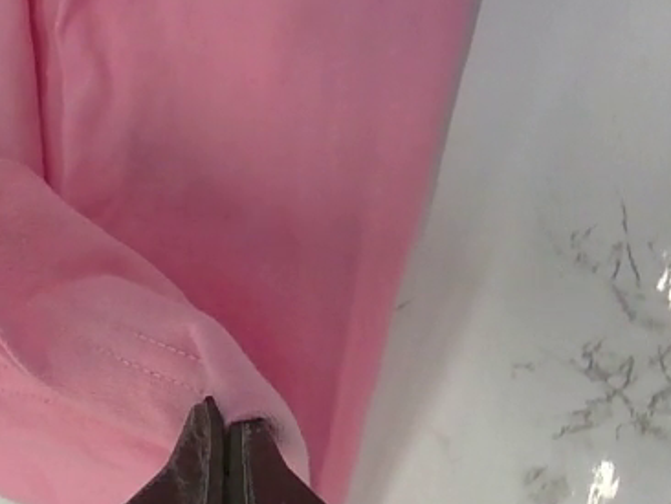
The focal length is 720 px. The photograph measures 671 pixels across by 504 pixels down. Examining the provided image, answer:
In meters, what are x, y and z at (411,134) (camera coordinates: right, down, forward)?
(0.020, -0.032, 0.204)

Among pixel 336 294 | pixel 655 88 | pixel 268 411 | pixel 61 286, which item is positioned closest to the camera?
pixel 268 411

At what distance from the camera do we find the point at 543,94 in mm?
194

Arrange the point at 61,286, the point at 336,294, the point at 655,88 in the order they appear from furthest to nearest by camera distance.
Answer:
1. the point at 336,294
2. the point at 655,88
3. the point at 61,286

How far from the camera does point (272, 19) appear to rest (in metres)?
0.207

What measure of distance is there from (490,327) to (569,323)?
21 mm

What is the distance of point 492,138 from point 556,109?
1.7 centimetres

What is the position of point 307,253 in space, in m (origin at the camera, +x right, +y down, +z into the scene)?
(-0.009, 0.001, 0.217)

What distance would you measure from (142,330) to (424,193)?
0.301 feet

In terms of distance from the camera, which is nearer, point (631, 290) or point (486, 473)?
point (631, 290)

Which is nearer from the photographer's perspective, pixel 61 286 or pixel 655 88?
pixel 61 286

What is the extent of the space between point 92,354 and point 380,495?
0.118 m

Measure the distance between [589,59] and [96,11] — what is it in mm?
143

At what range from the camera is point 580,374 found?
20.5cm

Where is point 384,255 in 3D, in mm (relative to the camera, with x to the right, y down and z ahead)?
(14, 1, 212)

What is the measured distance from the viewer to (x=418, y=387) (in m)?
0.220

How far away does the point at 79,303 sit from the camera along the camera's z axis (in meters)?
0.160

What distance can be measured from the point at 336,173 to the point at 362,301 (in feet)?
0.126

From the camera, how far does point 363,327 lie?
8.58 inches

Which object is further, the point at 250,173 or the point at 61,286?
the point at 250,173

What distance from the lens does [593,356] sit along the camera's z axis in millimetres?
203

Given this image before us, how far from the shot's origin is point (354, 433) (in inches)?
8.96

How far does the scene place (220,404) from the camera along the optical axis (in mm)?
136
